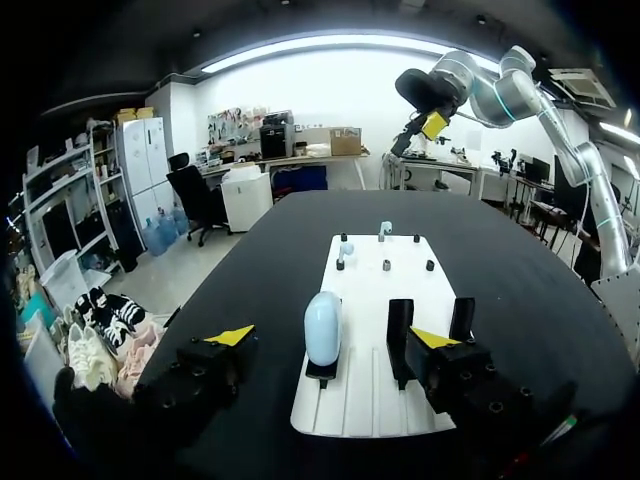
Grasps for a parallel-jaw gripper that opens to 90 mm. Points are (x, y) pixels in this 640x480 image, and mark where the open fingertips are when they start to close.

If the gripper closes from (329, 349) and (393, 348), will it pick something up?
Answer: No

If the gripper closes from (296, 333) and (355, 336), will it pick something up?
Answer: Yes

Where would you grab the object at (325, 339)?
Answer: [[294, 339], [355, 341]]

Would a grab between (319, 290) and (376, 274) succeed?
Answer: No

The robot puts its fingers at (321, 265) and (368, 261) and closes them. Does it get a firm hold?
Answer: Yes

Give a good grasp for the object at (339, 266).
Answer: [[332, 266], [357, 260]]

